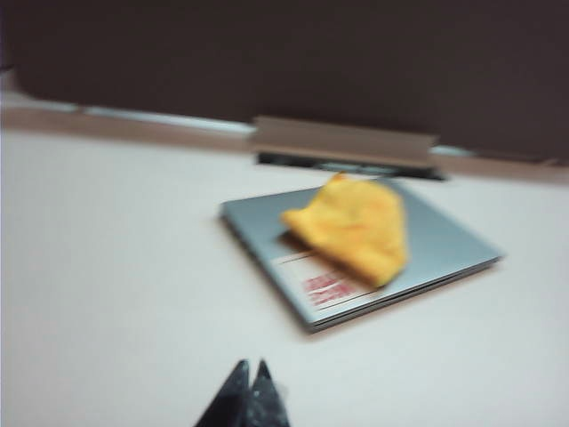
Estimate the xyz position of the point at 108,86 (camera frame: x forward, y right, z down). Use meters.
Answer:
(0.724, -0.327, -0.228)

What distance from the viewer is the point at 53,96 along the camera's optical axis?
72.7cm

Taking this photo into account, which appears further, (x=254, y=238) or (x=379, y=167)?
(x=379, y=167)

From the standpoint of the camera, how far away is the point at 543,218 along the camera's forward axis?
0.70 meters

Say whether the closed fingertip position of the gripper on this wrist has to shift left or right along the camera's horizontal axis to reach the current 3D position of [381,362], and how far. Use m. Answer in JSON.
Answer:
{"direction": "right", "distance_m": 0.095}

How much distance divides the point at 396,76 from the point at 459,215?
0.948 ft

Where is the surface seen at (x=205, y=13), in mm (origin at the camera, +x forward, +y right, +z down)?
(661, -141, -327)

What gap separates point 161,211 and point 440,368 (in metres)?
0.38

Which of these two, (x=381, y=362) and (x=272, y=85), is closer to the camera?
(x=381, y=362)

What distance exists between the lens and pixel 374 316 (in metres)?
0.44

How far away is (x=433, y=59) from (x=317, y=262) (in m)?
0.50

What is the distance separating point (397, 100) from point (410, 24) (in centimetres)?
13.9

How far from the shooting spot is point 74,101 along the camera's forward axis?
29.01 inches

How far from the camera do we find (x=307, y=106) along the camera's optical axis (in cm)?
78.0

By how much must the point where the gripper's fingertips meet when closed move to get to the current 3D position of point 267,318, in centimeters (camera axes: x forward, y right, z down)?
(31.5, -1.6, 6.8)

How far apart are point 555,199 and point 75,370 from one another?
833mm

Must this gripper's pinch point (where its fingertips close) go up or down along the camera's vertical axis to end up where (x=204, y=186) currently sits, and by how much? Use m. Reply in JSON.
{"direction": "up", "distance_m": 0.081}

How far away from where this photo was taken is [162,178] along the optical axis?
609 mm

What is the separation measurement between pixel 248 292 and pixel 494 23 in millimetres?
649

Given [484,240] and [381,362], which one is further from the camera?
[484,240]

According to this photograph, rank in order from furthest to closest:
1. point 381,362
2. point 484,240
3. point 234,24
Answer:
point 234,24 > point 484,240 > point 381,362

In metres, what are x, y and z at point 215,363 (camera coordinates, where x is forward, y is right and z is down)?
(0.358, -0.068, 0.132)

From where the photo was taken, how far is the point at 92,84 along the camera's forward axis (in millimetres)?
719

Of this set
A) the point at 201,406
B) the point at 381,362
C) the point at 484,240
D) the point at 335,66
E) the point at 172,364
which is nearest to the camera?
the point at 201,406

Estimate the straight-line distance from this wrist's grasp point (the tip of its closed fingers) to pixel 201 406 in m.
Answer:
0.26

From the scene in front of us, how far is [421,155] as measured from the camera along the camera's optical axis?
83.7 cm

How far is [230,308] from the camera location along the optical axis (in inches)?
16.31
